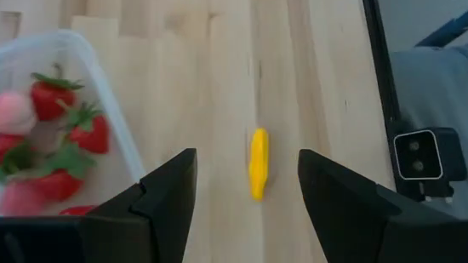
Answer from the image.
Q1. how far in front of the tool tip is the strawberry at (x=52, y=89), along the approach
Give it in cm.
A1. Approx. 11.7 cm

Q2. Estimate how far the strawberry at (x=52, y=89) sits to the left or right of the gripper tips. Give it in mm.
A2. 149 mm to the left

